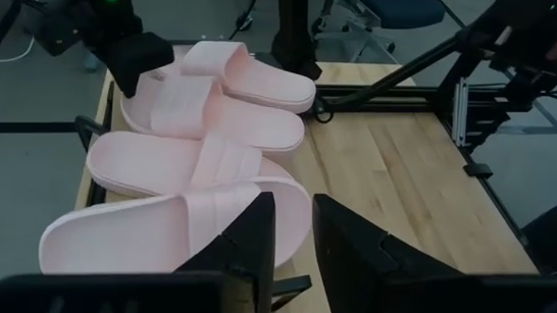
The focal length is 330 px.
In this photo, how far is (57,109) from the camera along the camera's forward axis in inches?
66.70

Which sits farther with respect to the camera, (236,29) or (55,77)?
(236,29)

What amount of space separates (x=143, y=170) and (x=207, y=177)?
3.21 inches

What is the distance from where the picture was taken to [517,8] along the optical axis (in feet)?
1.972

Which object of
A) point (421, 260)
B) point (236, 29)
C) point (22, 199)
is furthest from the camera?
point (236, 29)

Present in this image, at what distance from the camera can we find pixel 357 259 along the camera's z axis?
0.226ft

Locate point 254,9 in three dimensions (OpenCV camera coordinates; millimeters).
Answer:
(-192, -1167, 2604)

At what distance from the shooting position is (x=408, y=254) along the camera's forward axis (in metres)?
0.067

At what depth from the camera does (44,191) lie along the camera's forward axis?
4.594 feet

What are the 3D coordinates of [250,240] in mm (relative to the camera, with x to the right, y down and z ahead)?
(-6, 18, 72)

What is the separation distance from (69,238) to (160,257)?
83 millimetres

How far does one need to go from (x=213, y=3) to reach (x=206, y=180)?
2.617m

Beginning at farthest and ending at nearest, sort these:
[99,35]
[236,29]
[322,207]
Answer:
[236,29] → [99,35] → [322,207]

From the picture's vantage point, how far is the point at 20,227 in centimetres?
128.3

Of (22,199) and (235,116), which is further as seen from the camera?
(22,199)

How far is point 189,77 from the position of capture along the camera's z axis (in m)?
0.457

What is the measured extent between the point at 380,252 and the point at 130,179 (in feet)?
1.136

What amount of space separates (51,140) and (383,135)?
1585 millimetres

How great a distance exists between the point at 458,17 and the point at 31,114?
330.8 centimetres

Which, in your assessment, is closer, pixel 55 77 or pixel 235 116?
pixel 235 116

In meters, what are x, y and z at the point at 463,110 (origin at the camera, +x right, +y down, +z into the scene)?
(0.416, -0.103, 0.756)

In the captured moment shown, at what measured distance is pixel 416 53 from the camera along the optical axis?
95.63 inches

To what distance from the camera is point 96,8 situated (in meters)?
0.337
